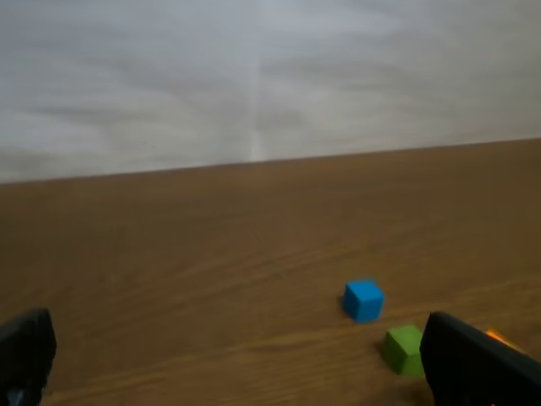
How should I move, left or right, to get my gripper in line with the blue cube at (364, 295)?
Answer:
right
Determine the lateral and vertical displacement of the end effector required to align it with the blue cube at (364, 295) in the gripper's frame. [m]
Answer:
0.108 metres right / 0.170 metres down
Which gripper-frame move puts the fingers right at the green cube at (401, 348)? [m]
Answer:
0.125 metres right / 0.175 metres down / 0.157 metres forward
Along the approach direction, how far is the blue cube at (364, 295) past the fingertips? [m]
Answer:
0.213 metres
